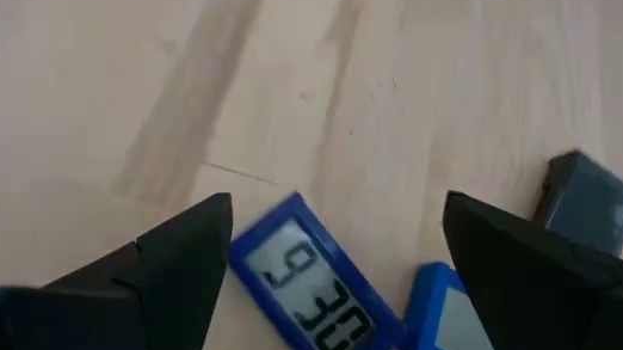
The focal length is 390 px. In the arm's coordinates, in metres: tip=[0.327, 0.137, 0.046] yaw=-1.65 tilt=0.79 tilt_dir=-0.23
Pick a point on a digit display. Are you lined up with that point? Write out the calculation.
Digit display: at (297, 282)
Spot straight below the gripper: (312, 232)
Gap right in the image ≈ -0.005 m
Gap up in the image ≈ -0.017 m
Image right, in the arm's axes = (cos(yaw), sin(yaw)) = (cos(-1.65), sin(-1.65)) = (-0.079, -0.997)
Image up, in the arm's axes = (-sin(yaw), cos(yaw)) = (0.997, -0.079)
Move = gap right × image right + gap up × image up = -0.005 × (-0.079, -0.997) + (-0.017) × (0.997, -0.079) = (-0.017, 0.006) m
Goal = tip + move = (0.327, 0.137) + (-0.017, 0.006) = (0.310, 0.143) m
Distance to move = √((-0.017)² + 0.006²) = 0.018 m
Lined up (within 0.02 m)? 0.018 < 0.02, so yes
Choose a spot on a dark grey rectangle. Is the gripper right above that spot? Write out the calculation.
Dark grey rectangle: at (590, 200)
Spot straight below the gripper: (312, 232)
Gap right in the image ≈ 0.117 m
Gap up in the image ≈ 0.015 m
Image right, in the arm's axes = (cos(yaw), sin(yaw)) = (cos(-1.65), sin(-1.65)) = (-0.079, -0.997)
Image up, in the arm's axes = (-sin(yaw), cos(yaw)) = (0.997, -0.079)
Move = gap right × image right + gap up × image up = 0.117 × (-0.079, -0.997) + 0.015 × (0.997, -0.079) = (0.006, -0.118) m
Goal = tip + move = (0.327, 0.137) + (0.006, -0.118) = (0.333, 0.019) m
Distance to move = √(0.006² + (-0.118)²) = 0.118 m
Lined up (within 0.02 m)? 0.118 ≥ 0.02, so no
